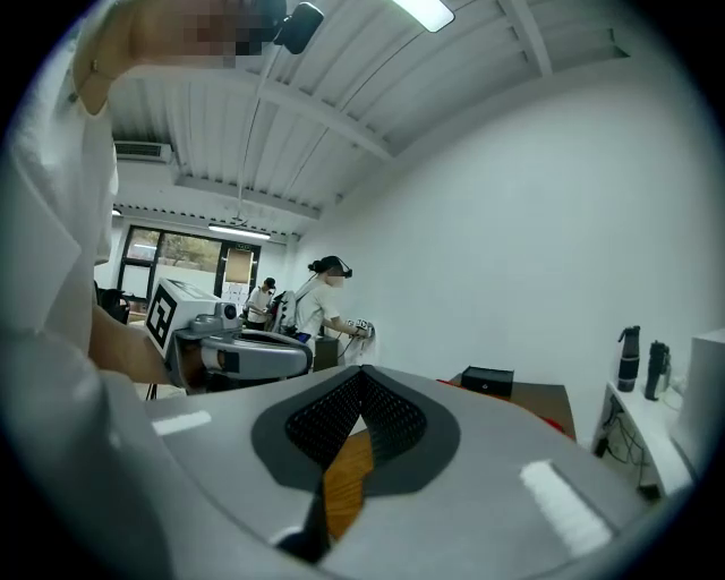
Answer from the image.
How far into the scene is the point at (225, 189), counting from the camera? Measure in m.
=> Somewhere near 1.911m.
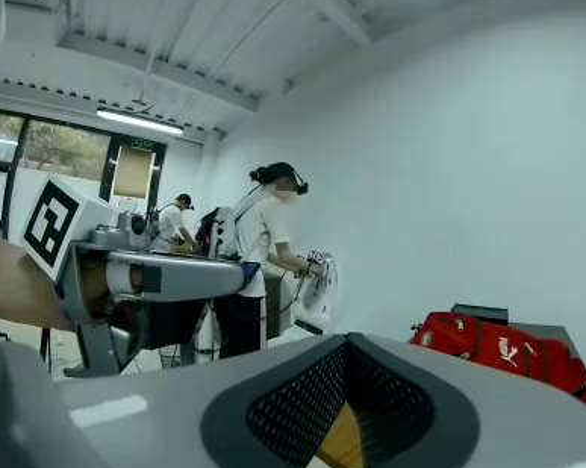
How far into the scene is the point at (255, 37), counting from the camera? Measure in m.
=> Somewhere near 1.714m.
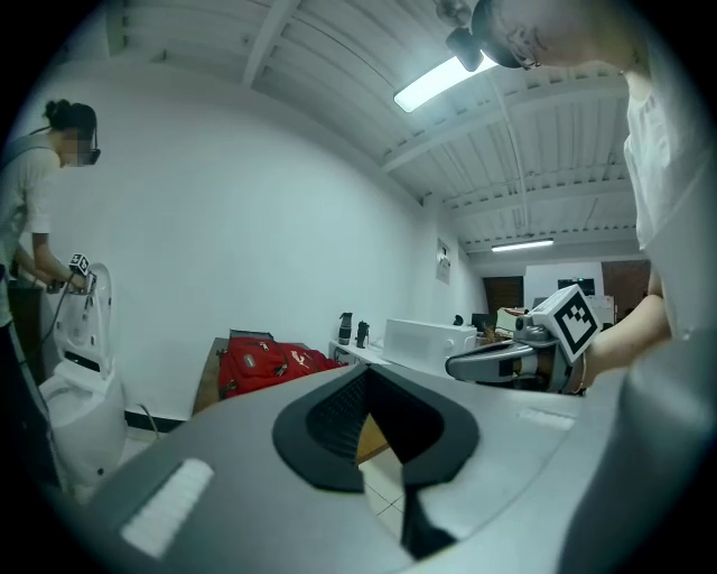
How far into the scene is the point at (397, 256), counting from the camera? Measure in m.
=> Somewhere near 1.871m.
